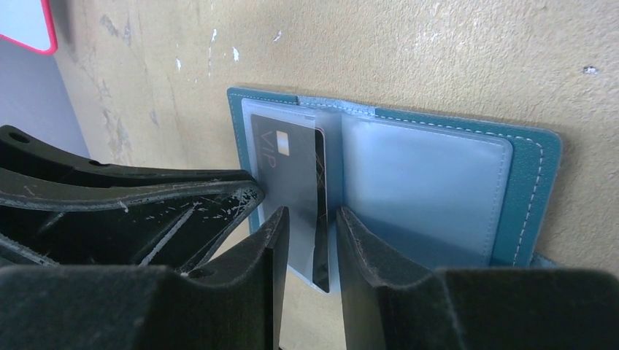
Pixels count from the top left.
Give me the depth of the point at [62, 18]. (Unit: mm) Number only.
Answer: 378
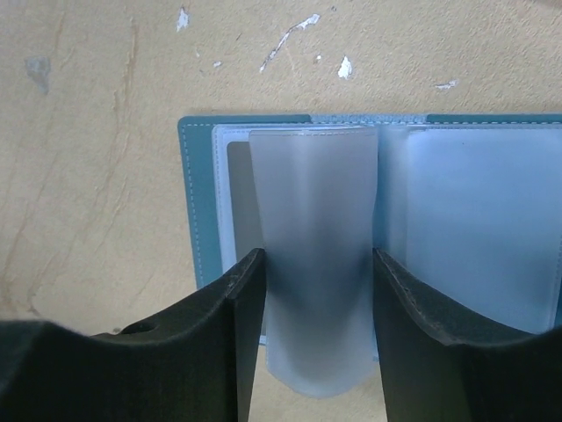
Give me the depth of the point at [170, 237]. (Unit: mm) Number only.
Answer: 191
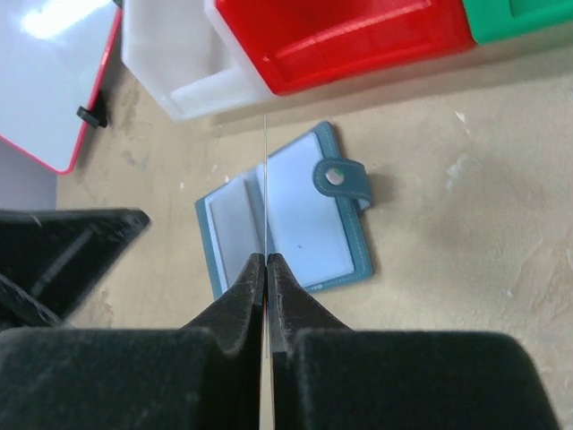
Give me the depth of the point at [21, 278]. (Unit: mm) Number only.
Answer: 199
